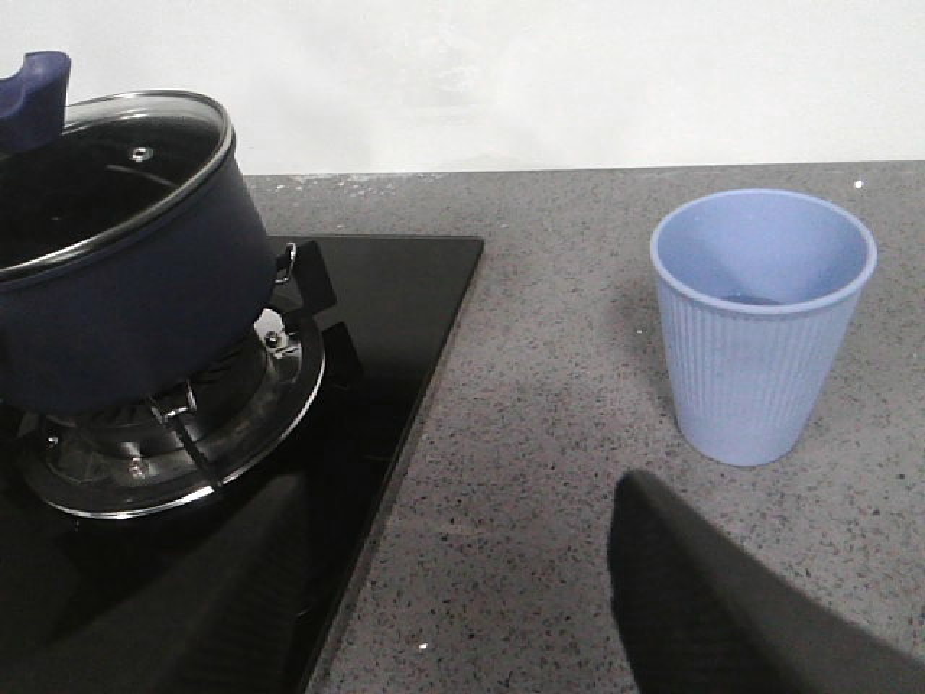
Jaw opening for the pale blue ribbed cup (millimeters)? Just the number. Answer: 77
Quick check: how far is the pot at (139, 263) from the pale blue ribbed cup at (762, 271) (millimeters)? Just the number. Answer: 273
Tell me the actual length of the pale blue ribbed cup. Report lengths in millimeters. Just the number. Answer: 119
